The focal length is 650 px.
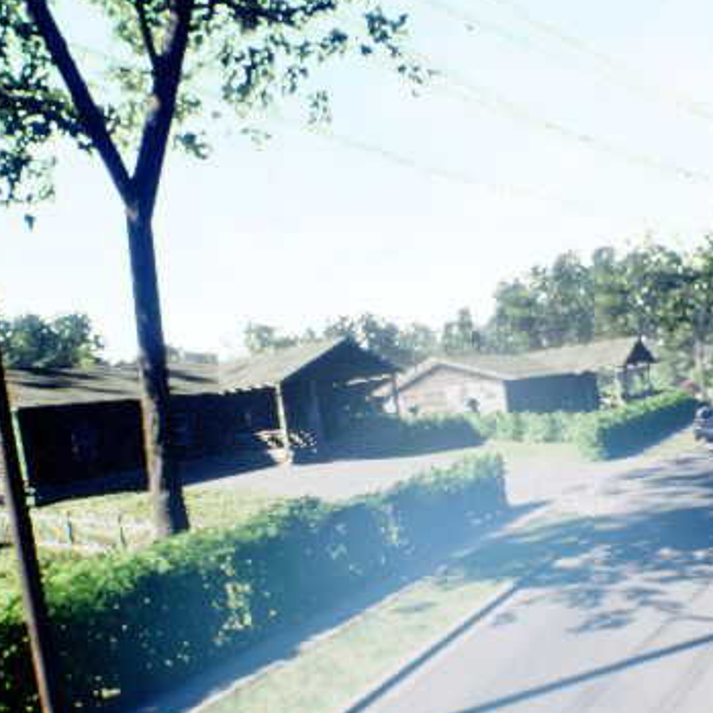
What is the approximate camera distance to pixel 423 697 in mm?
8270

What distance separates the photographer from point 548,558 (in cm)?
1359

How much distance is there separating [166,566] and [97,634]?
4.41 ft

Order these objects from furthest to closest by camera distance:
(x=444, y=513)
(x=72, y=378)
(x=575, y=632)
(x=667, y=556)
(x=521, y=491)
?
(x=72, y=378) → (x=521, y=491) → (x=444, y=513) → (x=667, y=556) → (x=575, y=632)

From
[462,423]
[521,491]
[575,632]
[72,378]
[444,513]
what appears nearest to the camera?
[575,632]

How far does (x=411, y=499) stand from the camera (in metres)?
16.2

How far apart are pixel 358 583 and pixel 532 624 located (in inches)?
192

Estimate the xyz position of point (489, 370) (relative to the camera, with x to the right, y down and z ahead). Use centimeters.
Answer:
(925, 116, 4432)

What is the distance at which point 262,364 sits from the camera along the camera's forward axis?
129 feet

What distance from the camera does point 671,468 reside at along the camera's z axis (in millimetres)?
23454

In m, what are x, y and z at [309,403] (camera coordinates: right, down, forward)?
(-2.79, 3.31, 43.25)

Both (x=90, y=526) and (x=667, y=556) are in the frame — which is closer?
(x=667, y=556)

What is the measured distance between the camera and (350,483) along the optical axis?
91.3 ft

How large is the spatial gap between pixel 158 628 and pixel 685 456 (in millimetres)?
23472

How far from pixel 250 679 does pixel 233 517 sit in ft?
42.0

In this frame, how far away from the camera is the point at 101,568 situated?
10.4 m

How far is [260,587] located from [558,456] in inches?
865

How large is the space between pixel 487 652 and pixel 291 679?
2.97 metres

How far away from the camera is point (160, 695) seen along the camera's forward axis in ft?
32.1

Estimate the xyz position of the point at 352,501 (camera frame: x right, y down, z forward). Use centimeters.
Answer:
(-5, 354, 1555)

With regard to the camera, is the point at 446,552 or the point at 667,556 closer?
the point at 667,556

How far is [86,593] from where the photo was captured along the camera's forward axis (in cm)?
957

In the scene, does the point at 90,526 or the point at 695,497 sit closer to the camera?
the point at 695,497
